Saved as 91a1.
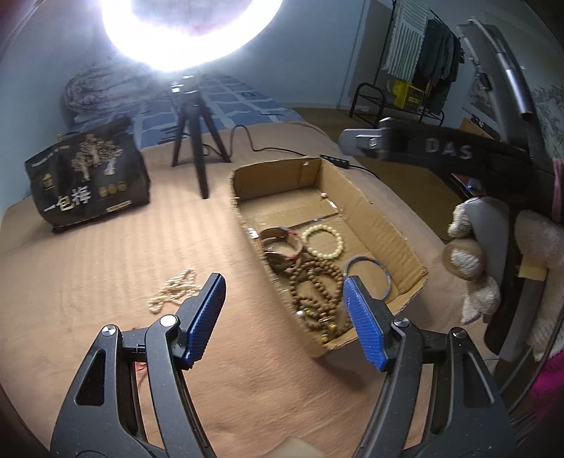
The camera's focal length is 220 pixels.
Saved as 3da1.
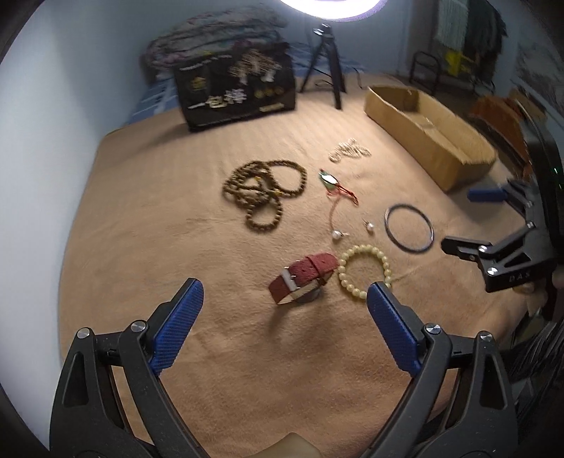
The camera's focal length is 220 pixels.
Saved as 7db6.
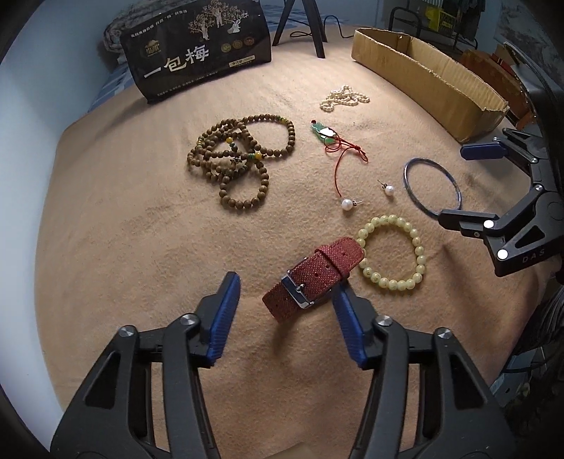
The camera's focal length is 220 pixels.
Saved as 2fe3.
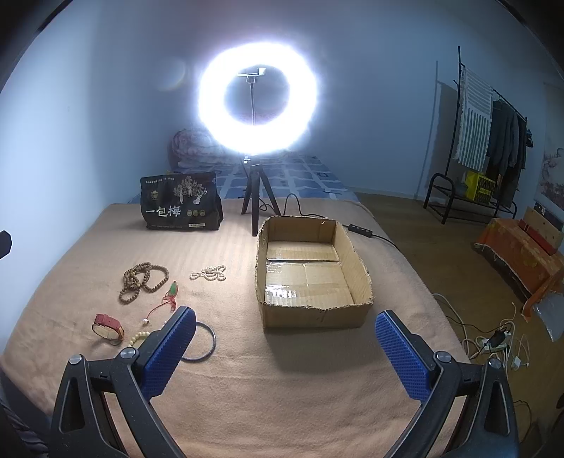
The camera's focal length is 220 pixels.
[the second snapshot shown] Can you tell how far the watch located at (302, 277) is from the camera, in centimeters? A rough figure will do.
Approximately 16 cm
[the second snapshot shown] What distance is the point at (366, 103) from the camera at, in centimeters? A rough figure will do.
Approximately 38 cm
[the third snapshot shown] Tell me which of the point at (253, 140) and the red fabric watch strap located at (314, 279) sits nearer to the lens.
The red fabric watch strap located at (314, 279)
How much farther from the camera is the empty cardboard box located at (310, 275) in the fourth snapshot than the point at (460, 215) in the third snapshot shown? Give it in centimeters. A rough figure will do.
30 cm
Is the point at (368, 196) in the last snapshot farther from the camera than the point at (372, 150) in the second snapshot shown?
Yes
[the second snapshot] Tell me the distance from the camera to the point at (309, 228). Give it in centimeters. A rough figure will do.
Approximately 25 cm
